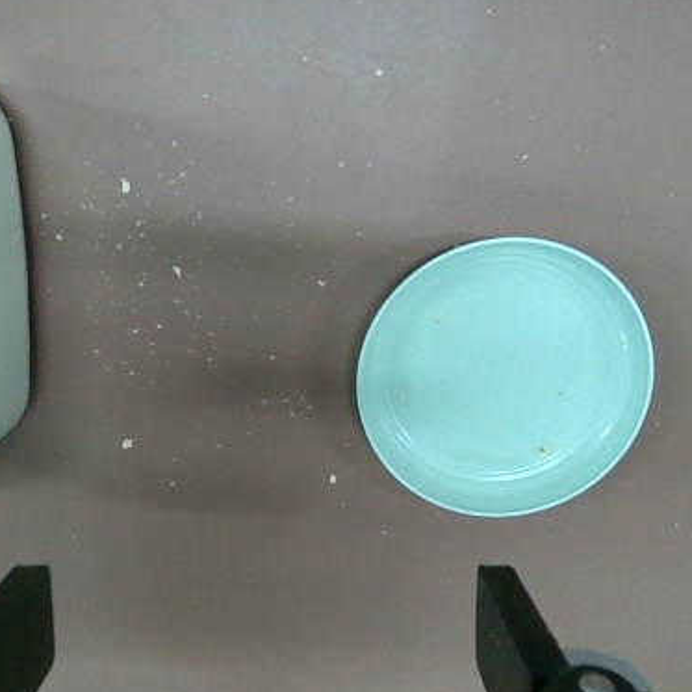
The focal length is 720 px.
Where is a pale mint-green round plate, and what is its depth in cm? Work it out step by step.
Pixel: (505, 370)
Edge pixels: (357, 376), (653, 376)
Size in pixels = 653 − 357 = 296 px
Real size ≈ 20.1 cm
Distance = focal length × real size ÷ size in pixels = 720 × 20.1 ÷ 296 = 48.9 cm
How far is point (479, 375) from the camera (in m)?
0.502
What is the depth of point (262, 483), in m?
0.530
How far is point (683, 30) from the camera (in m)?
0.449
